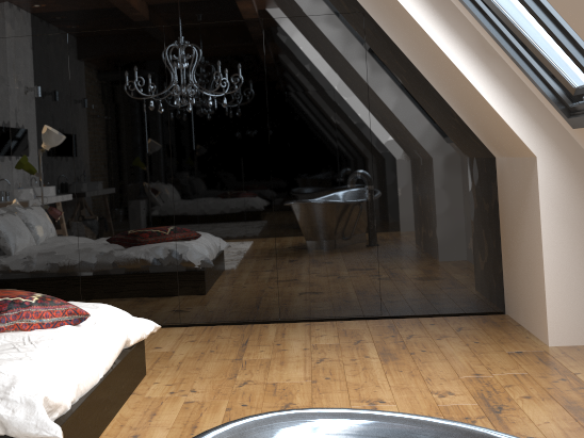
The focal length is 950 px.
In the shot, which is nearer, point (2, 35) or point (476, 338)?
point (476, 338)

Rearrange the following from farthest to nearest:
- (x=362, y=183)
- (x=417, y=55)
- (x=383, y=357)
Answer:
(x=362, y=183) → (x=417, y=55) → (x=383, y=357)

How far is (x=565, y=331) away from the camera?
5176 mm

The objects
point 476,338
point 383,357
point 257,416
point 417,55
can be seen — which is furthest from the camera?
point 417,55

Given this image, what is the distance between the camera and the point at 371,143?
6221 millimetres

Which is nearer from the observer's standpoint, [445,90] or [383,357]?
[383,357]

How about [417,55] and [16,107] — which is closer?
[417,55]

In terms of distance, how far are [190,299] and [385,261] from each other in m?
1.31

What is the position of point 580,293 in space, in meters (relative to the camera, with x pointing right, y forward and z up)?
(1.51, 5.16, -0.38)

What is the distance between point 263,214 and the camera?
20.5 ft

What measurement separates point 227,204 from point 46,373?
298 cm

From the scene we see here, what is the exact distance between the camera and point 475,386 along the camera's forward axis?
439 centimetres

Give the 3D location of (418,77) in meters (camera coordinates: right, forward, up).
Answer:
(0.82, 6.19, 0.92)

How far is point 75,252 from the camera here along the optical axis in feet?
20.7

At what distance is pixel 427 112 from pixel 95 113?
220 centimetres

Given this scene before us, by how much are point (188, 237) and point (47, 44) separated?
1.61 metres

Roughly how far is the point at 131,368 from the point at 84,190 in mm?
2083

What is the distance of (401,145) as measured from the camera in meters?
6.21

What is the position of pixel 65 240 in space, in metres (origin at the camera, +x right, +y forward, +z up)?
(-1.52, 6.29, -0.15)

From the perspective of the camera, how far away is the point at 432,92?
6192mm

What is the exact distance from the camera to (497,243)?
20.5 feet

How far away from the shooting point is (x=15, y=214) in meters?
6.29

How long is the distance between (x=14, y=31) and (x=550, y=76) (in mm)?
3502
